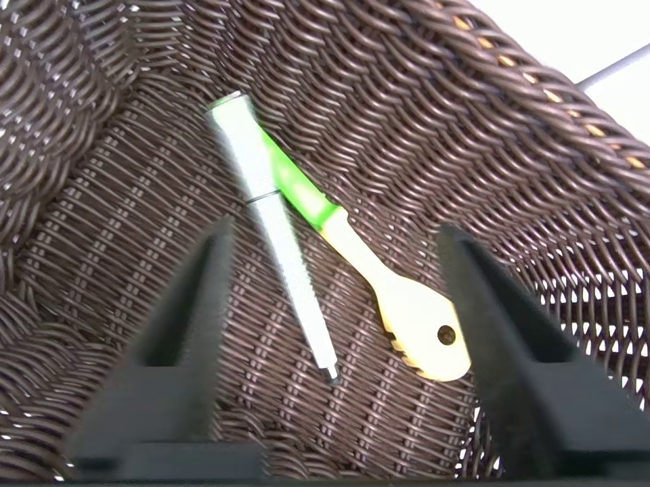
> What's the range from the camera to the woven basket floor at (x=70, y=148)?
17.6 centimeters
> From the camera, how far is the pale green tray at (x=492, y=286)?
pale green tray not found
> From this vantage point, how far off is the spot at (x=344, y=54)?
17.0 centimeters
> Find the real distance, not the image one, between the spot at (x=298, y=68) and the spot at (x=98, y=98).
8.6 centimeters
